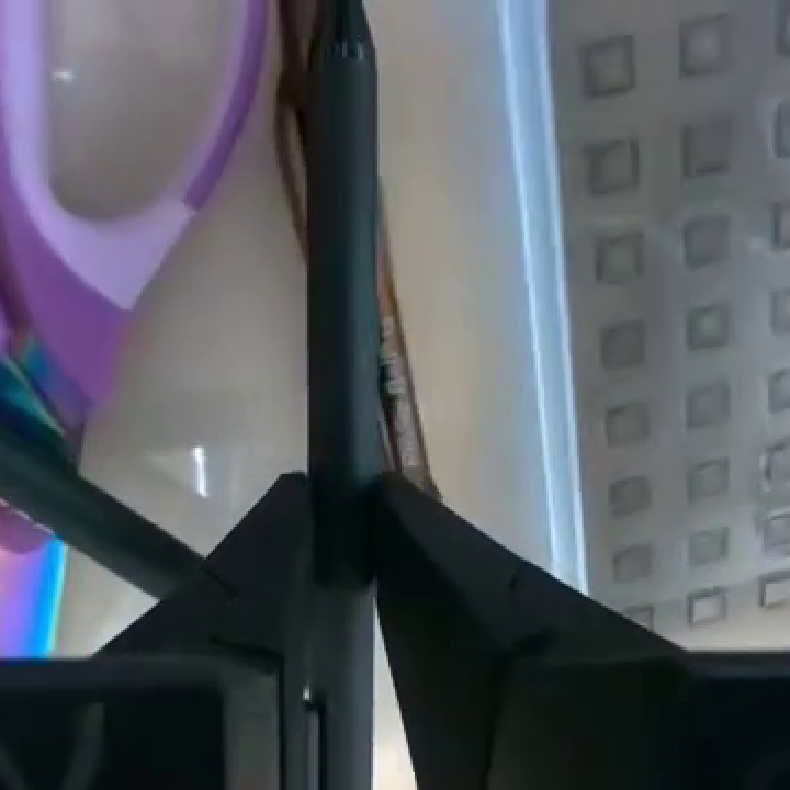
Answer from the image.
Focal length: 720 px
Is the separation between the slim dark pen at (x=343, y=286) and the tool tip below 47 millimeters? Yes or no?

yes

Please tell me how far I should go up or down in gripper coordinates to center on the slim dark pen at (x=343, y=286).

up 34 millimeters

